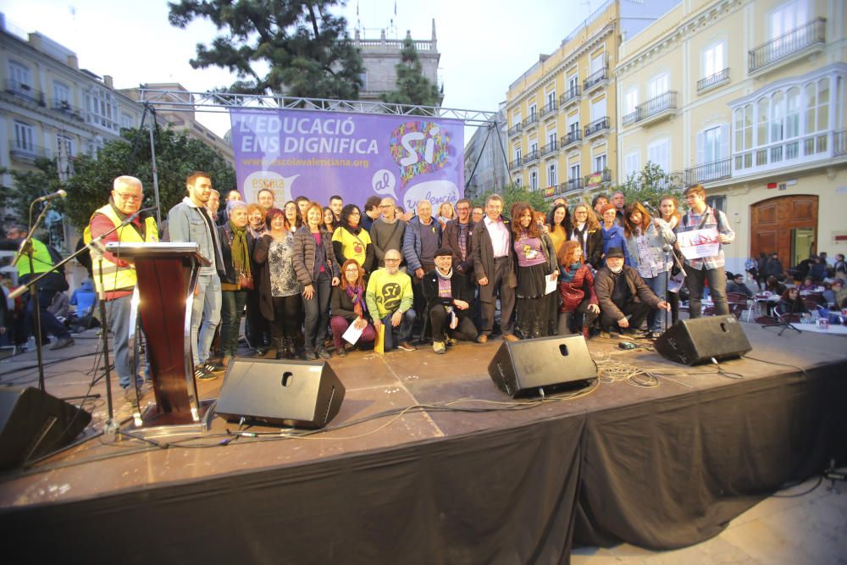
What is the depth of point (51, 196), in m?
2.070
